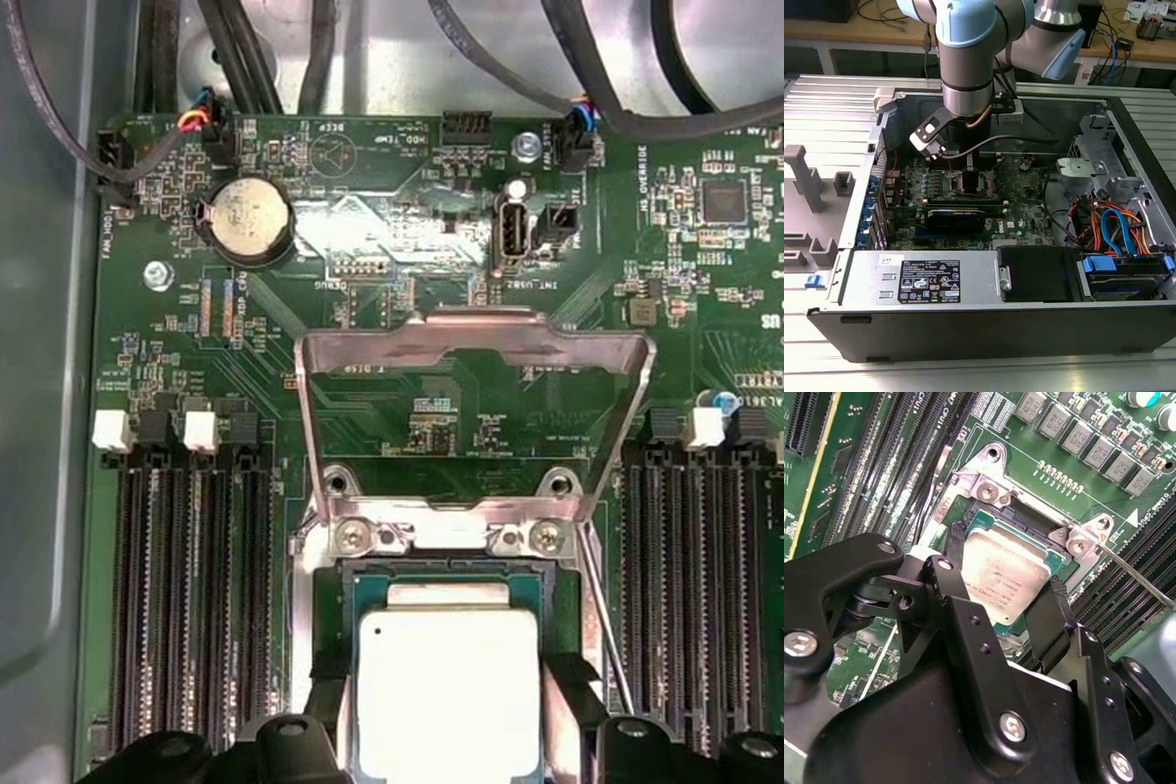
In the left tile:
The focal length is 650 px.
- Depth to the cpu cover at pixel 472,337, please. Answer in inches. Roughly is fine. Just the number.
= 6
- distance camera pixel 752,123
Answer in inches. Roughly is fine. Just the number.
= 6
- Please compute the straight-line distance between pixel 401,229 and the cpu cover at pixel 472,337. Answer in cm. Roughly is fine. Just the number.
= 3
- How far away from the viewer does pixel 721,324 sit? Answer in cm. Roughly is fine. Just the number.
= 16
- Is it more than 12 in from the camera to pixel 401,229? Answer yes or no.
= no
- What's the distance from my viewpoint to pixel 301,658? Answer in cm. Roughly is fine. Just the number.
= 16
